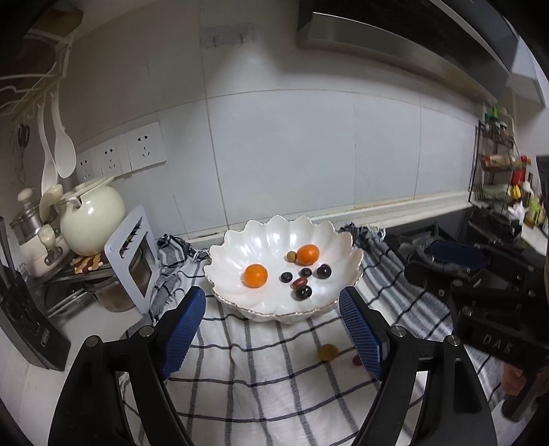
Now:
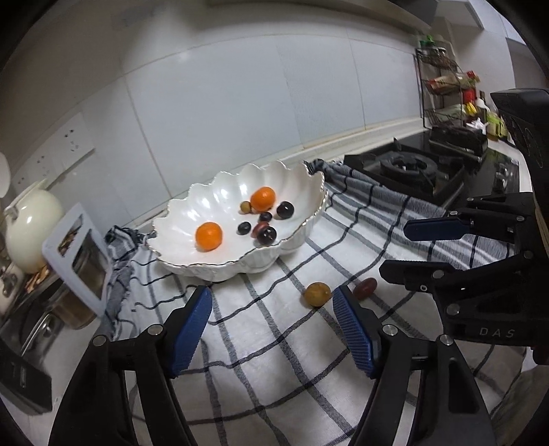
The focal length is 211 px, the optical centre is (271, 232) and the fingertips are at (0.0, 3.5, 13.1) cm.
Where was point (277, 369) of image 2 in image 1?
[283, 396]
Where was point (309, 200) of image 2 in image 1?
[345, 270]
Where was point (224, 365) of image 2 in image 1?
[246, 384]
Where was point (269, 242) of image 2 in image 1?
[304, 298]
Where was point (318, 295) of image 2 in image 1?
[328, 354]
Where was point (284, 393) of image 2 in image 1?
[282, 414]
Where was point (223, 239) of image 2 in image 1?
[267, 282]
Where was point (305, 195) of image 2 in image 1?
[343, 263]
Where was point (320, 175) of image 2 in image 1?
[361, 254]
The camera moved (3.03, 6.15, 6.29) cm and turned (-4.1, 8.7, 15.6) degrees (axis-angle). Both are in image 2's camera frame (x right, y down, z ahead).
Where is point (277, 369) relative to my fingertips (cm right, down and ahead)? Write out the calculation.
Same point in image 1: (283, 396)
Lens distortion: too large to triangulate
Estimated depth ≈ 16.7 cm
Right of the camera ≈ 0.5 cm
Down from the camera ≈ 12.7 cm
Offset = (right, down, depth) - fingertips = (0.5, 12.7, 16.7) - (0.0, 3.5, 13.1) = (0.5, 9.2, 3.6) cm
Between the fingers? no
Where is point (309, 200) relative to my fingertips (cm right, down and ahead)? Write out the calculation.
Same point in image 1: (345, 270)
Lens distortion: small
With the camera's turn undone = (345, 270) rotated by (4.1, -8.7, -15.6) degrees = (316, 238)
Parallax in y = 238 - 200 = 38 px
Pixels from centre = 238 - 232 = 6 px
Depth = (focal length * move down - pixels from centre * move ahead) / parallax = (211 * 6.15 - 6 * 6.29) / 38 = (1297.65 - 37.74) / 38 = 1259.91 / 38 = 33.2 cm
Right of the camera = (x - centre x) * depth / focal length = (309 - 271) * 33.2 / 211 = 6.0 cm
Down from the camera = (y - centre y) * depth / focal length = (200 - 232) * 33.2 / 211 = -5.0 cm
Offset = (right, down, depth) - fingertips = (6.0, -5.0, 33.2) - (0.0, 3.5, 13.1) = (6.0, -8.5, 20.1) cm
Between the fingers? no
